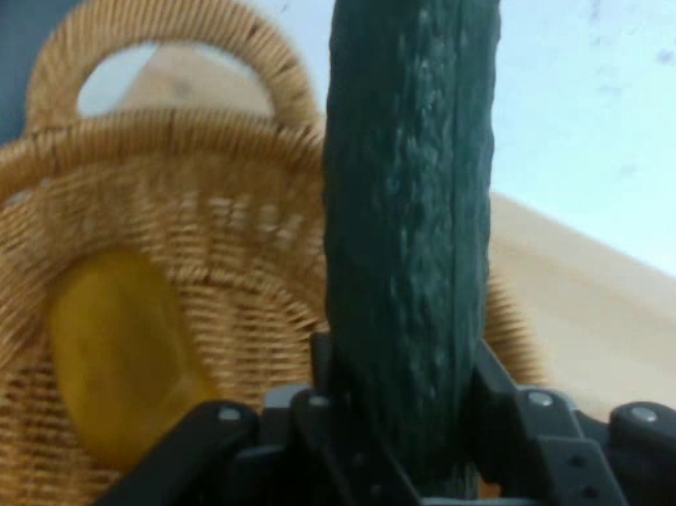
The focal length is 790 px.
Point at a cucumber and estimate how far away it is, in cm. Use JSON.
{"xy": [412, 194], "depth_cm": 13.9}
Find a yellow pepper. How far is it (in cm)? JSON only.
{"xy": [115, 352], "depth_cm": 28.5}
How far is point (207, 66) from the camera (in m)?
0.392
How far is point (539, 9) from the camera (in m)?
0.413
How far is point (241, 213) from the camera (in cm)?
33.3
